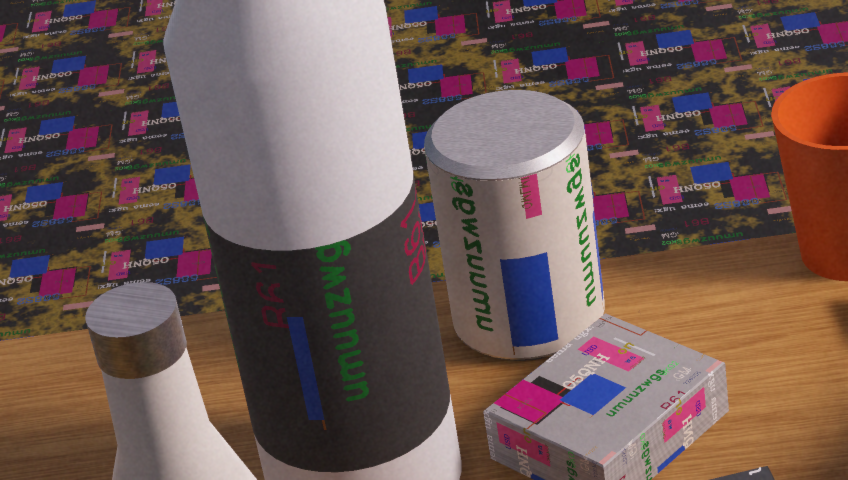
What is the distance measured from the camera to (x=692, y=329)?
1.05 metres

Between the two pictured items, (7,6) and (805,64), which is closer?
(805,64)

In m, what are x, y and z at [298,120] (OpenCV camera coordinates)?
(-0.048, -0.045, 0.840)

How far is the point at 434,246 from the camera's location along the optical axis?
8.054 ft

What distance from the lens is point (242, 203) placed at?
866 millimetres

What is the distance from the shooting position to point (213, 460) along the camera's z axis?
745 mm

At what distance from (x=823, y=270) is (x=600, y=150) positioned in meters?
1.51

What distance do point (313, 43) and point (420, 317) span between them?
0.14 m

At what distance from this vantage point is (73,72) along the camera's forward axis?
290.6cm

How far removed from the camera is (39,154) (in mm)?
2742

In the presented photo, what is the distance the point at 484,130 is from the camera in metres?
1.01

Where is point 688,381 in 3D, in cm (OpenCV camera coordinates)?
(11.6, 6.2, 97.2)

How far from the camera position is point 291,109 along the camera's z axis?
0.84 metres

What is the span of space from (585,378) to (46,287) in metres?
1.59

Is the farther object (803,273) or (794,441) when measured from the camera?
(803,273)

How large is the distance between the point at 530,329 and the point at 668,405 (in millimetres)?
96

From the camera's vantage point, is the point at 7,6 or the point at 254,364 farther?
the point at 7,6
